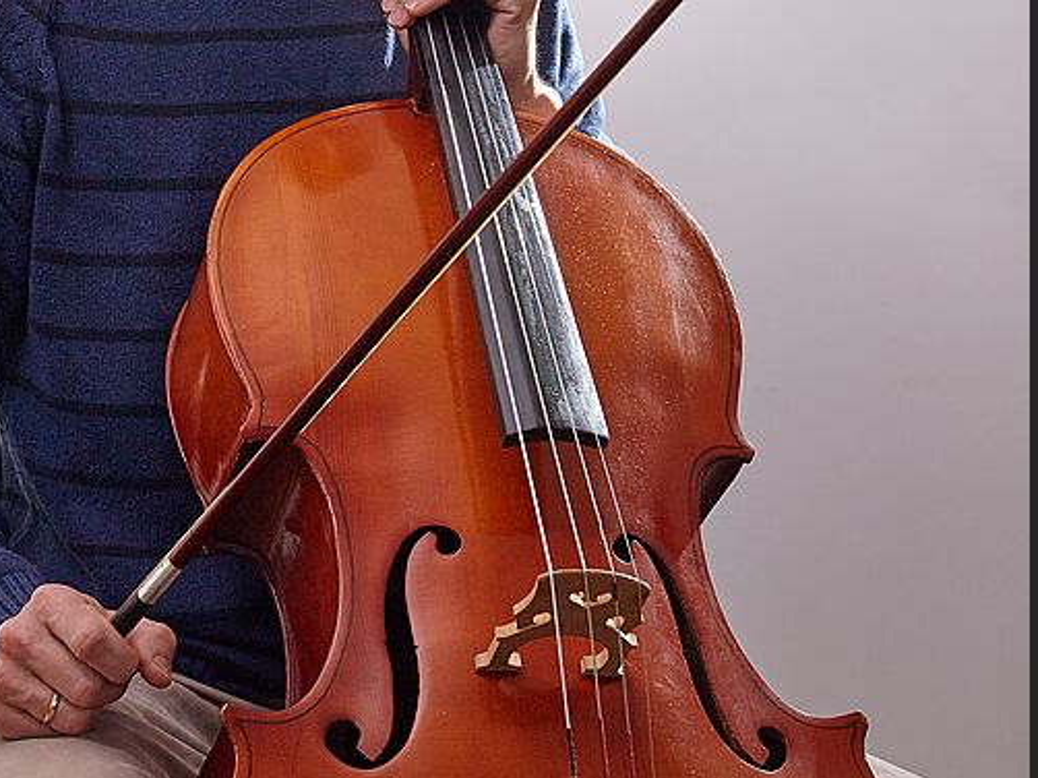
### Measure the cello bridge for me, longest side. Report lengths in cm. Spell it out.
Ten centimetres.

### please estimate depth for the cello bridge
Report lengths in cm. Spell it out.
One hundred fifty-four centimetres.

